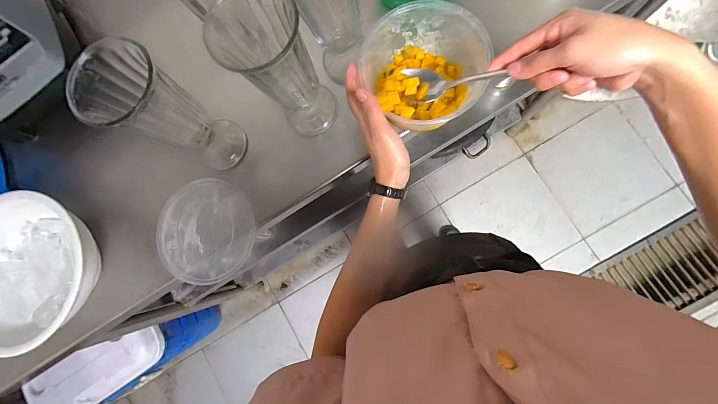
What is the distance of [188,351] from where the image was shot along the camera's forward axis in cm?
133.2

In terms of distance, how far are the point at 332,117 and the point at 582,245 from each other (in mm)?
1215

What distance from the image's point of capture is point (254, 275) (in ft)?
4.026

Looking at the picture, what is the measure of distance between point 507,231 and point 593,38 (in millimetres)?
1114

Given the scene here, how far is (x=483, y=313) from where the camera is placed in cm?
22.4

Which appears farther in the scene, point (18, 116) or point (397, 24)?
point (18, 116)

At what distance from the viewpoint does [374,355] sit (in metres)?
0.226

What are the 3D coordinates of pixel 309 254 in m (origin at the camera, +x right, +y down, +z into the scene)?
(-0.211, 0.227, 1.335)

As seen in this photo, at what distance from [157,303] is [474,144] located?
109.5 centimetres

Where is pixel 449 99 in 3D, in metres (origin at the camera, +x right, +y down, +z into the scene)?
(0.121, -0.137, 0.411)

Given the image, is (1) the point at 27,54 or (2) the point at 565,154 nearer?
(1) the point at 27,54

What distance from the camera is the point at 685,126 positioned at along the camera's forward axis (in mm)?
247

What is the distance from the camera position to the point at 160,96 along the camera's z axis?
31.1 centimetres

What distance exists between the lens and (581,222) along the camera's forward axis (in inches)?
48.03

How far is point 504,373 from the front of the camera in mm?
175

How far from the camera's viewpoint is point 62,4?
21.08 inches

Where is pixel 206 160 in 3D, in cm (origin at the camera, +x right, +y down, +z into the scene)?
(-22.0, -6.0, 44.8)

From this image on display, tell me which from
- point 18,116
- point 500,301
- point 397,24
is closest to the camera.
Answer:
point 500,301

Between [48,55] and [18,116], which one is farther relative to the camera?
[18,116]

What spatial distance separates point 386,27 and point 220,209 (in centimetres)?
33.0

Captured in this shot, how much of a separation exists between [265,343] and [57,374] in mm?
666

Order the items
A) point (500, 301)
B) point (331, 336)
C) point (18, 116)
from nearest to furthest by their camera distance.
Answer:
point (500, 301), point (331, 336), point (18, 116)

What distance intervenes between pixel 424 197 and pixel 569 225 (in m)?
0.563
